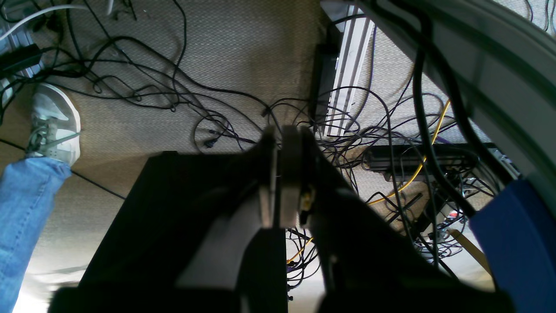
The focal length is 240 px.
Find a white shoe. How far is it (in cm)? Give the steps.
Pixel: (54, 115)
Opposite edges: (52, 158), (60, 90)
Apparent size = sqrt((60 - 52)**2 + (158 - 90)**2) = 68 px
True size ~ 20.0 cm
Depth = focal length * true size / apparent size = 240 * 20.0 / 68 = 70.6 cm
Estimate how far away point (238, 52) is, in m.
0.574
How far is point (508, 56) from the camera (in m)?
0.146
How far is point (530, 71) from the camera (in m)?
0.134
